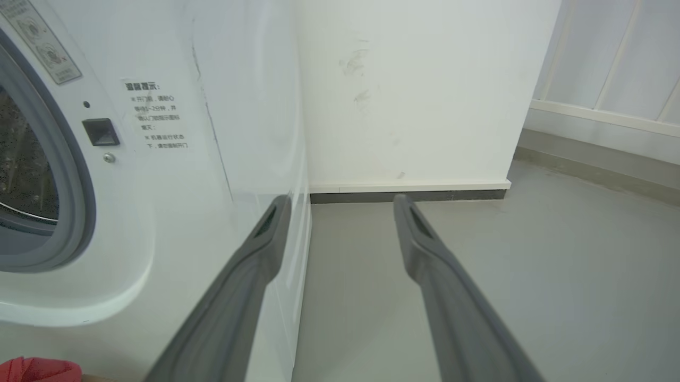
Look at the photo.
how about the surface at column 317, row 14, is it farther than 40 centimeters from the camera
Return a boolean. true
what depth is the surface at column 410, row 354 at approximately 50.8 centimeters
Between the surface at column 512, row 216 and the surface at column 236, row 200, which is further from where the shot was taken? the surface at column 512, row 216
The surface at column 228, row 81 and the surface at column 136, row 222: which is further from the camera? the surface at column 136, row 222
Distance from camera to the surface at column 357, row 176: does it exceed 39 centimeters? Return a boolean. true
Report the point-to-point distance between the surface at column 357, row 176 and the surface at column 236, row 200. approximately 70.6 centimeters
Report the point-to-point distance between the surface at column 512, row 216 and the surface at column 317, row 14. approximately 85.8 centimeters
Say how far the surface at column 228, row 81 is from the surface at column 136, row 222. approximately 16.9 centimeters
